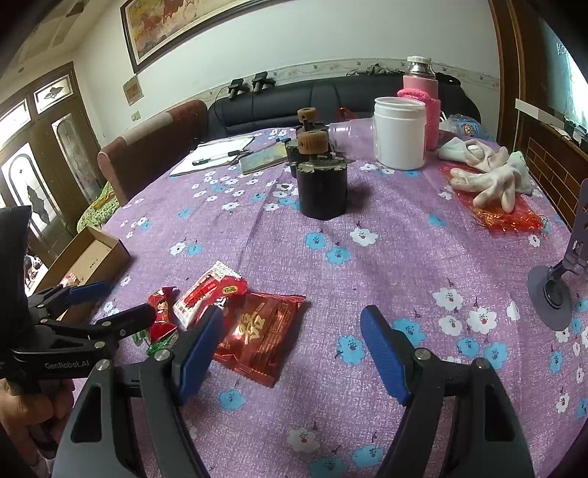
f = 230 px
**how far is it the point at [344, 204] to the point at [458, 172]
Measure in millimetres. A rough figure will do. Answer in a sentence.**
That's roughly 181 millimetres.

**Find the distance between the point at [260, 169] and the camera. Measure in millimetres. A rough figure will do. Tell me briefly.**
About 396 millimetres.

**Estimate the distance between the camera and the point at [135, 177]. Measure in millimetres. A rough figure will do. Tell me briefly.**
Estimated at 1118 millimetres.

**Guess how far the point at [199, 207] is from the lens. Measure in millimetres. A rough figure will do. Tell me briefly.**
Approximately 338 millimetres.

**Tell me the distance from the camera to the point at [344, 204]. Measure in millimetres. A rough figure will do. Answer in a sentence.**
That's 246 millimetres.

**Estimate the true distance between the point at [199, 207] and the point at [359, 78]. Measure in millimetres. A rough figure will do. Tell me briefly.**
Roughly 1311 millimetres.

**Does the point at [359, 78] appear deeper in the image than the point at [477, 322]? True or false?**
True

